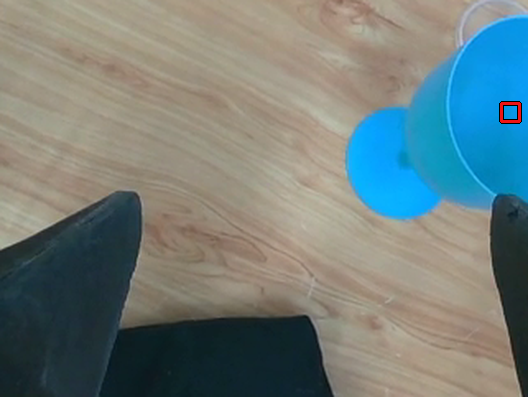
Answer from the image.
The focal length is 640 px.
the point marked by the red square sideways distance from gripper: 0.099 m to the right
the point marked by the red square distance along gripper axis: 0.150 m
